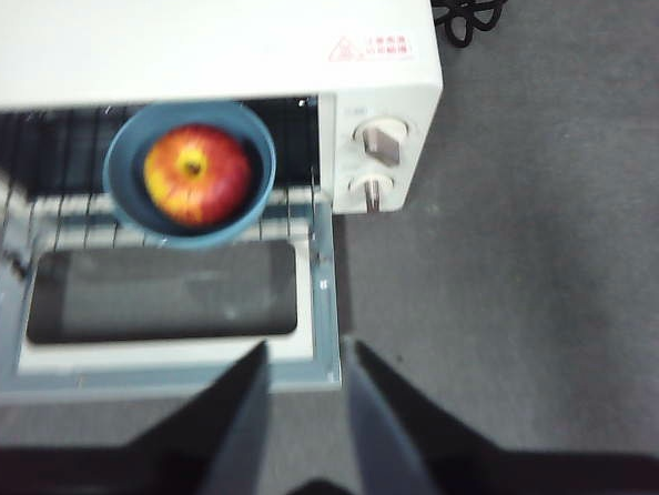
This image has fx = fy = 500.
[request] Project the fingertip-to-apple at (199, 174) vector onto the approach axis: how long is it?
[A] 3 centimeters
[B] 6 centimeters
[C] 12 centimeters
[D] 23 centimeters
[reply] D
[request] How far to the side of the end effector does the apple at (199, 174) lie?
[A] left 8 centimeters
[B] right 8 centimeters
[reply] A
